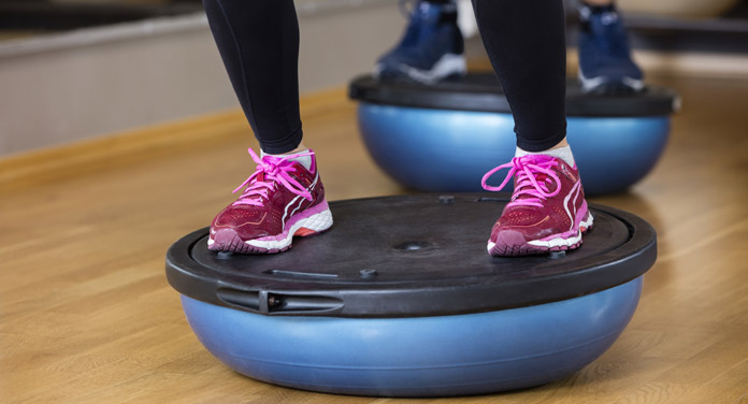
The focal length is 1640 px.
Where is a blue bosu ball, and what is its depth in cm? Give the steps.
Position in the image: (416, 302)
Edge pixels: (184, 311), (639, 293)
Span in the image = √((639 − 184)² + (311 − 293)²) = 455 px
Actual span ≈ 57.8 cm
Distance = focal length × actual span ÷ span in the image = 1640 × 57.8 ÷ 455 = 208.3 cm
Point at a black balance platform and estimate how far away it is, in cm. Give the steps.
Position in the image: (412, 263)
Edge pixels: (167, 272), (652, 250)
Span in the image = √((652 − 167)² + (272 − 250)²) = 485 px
Actual span ≈ 62.7 cm
Distance = focal length × actual span ÷ span in the image = 1640 × 62.7 ÷ 485 = 212.0 cm
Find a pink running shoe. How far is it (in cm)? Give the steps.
Position in the image: (272, 208)
Edge pixels: (209, 248), (318, 177)
Span in the image = √((318 − 209)² + (248 − 177)²) = 130 px
Actual span ≈ 18.1 cm
Distance = focal length × actual span ÷ span in the image = 1640 × 18.1 ÷ 130 = 228.3 cm
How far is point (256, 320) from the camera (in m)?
2.093
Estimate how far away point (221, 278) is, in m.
2.091
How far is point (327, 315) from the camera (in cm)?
202.8
